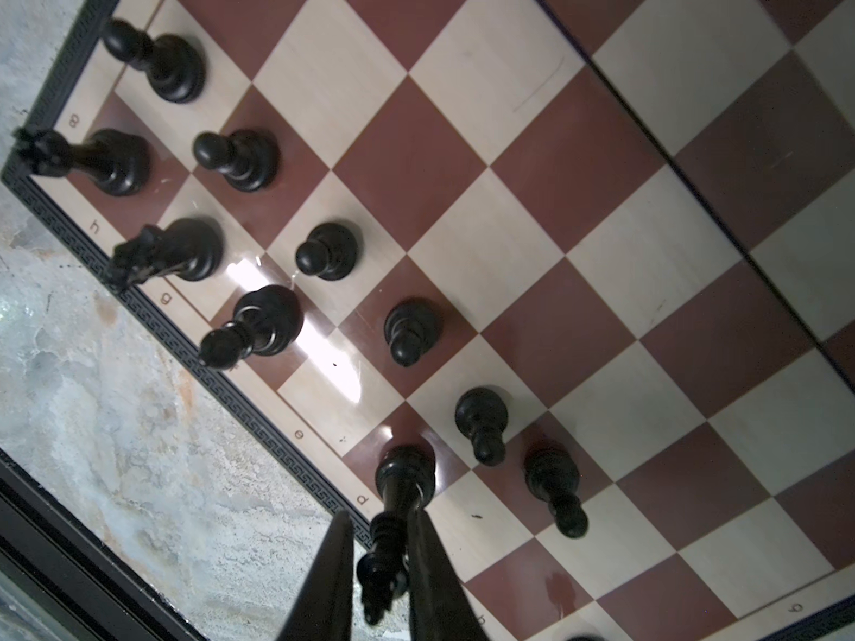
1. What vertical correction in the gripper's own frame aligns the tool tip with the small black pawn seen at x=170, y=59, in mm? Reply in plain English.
For the arm to point straight at the small black pawn seen at x=170, y=59, its up/down shift in the tool frame is 101 mm up.
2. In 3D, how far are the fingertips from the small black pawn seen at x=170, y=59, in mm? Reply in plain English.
Straight-line range from the fingertips to the small black pawn seen at x=170, y=59: 126 mm.
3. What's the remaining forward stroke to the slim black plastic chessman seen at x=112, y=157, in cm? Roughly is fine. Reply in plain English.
Looking down the gripper's axis, the fingertips are behind the slim black plastic chessman seen at x=112, y=157 by 5 cm.
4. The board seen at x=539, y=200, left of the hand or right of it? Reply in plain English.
To reach the board seen at x=539, y=200, the hand has to go right.
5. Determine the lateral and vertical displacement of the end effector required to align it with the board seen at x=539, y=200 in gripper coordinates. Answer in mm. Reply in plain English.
To line the gripper up with the board seen at x=539, y=200 in its own frame, it should move 45 mm right and 70 mm up.
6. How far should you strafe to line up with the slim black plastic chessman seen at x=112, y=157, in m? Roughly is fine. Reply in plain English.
Measured sideways from the fingers, the position of the slim black plastic chessman seen at x=112, y=157 is 0.07 m left.
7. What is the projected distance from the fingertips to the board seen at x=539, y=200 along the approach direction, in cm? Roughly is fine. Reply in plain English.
The fingertips would draw level with the board seen at x=539, y=200 after a forward move of 4 cm.
